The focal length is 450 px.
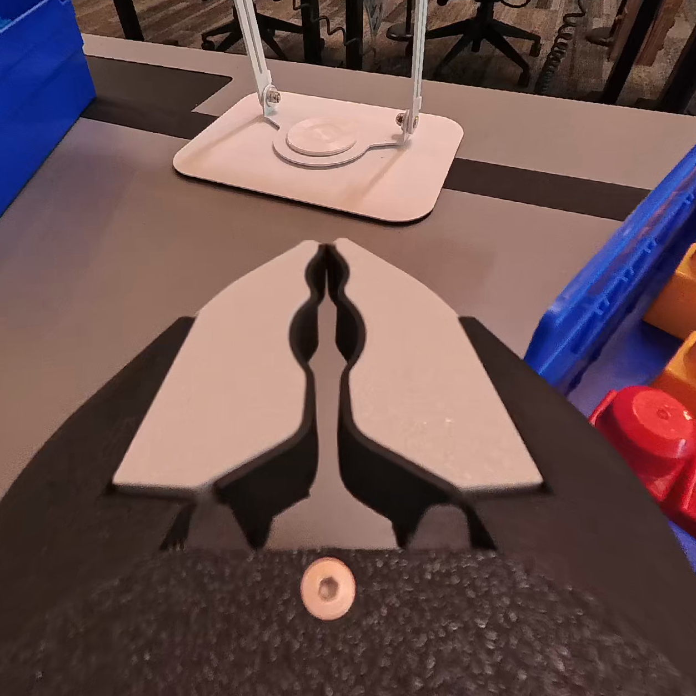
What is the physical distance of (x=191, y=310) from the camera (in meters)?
0.267

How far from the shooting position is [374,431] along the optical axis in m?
0.075

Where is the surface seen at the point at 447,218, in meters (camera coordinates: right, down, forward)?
(0.071, -0.096, 0.318)

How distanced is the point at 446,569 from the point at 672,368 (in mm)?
190

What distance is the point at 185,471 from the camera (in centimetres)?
6.8

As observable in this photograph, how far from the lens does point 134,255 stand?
0.970ft

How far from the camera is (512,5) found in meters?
2.599

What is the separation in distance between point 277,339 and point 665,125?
1.562ft

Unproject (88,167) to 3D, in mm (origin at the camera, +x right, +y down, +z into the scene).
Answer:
(-227, -157, 358)

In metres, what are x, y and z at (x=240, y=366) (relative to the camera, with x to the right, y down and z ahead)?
(-0.020, 0.003, 0.084)

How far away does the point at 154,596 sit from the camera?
0.053m

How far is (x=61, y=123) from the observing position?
1.244 ft

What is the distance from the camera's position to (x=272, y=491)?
2.94 inches

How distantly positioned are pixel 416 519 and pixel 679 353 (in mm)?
186

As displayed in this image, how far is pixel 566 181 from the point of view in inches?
13.52
